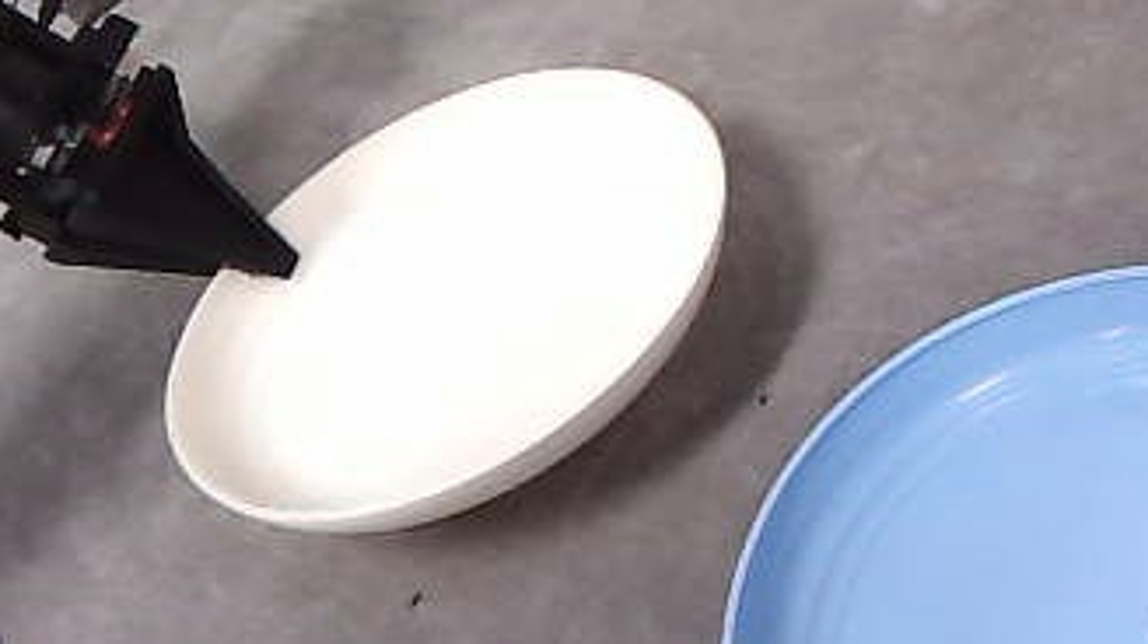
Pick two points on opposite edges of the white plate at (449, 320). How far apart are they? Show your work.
True size ≈ 19.4 cm
Edges: (197, 488), (707, 123)
Size in the image = √((707 − 197)² + (488 − 123)²) = 627 px
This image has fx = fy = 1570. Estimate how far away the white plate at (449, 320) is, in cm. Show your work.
Depth = focal length × true size / size in the image = 1570 × 19.4 / 627 = 48.6 cm
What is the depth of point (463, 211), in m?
0.552
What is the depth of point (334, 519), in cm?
45.2
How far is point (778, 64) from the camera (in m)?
0.555
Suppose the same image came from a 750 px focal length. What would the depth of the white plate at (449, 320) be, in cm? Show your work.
Depth = focal length × true size / size in the image = 750 × 19.4 / 627 = 23.2 cm
